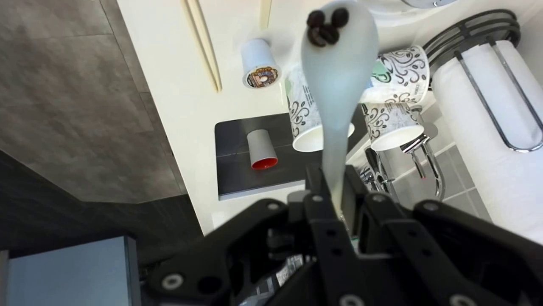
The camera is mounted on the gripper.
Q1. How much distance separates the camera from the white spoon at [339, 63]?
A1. About 14.2 centimetres.

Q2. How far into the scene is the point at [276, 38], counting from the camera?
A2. About 38.6 centimetres.

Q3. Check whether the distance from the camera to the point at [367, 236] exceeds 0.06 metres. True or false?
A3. True.

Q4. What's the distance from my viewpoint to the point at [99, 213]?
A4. About 320.1 centimetres.

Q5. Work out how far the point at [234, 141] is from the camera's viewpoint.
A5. About 60.4 centimetres.

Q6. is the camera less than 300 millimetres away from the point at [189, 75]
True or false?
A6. False.

